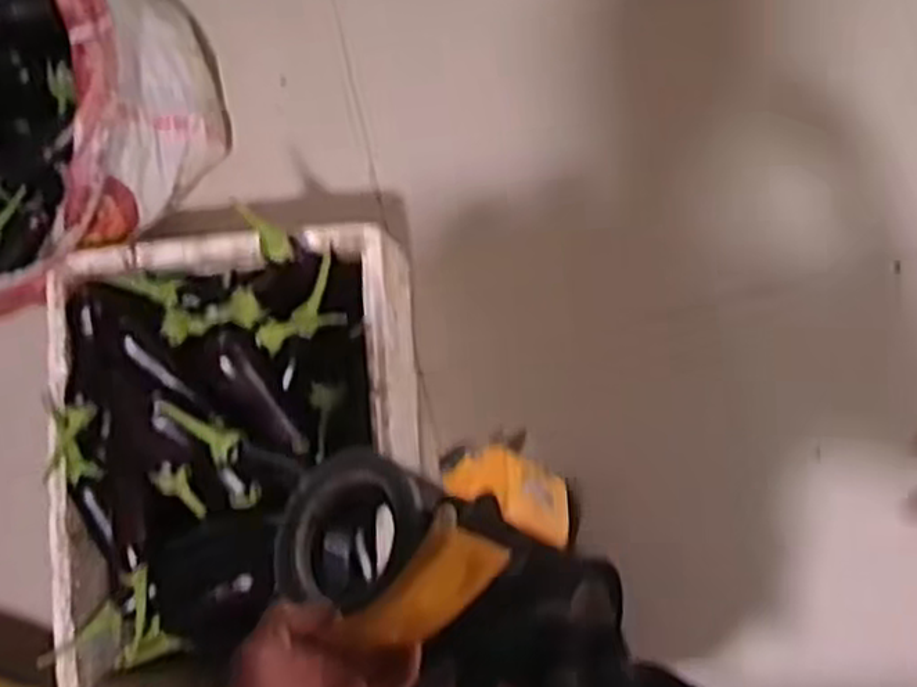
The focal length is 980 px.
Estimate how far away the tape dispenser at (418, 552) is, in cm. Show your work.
Endpoints: (276, 545), (575, 537)
Physical size ~ 17.7 cm
Size in pixels = sqrt((575 - 276)**2 + (545 - 537)**2) = 299 px
Distance from the camera = focal length * physical size / size in pixels = 980 * 17.7 / 299 = 58.0 cm
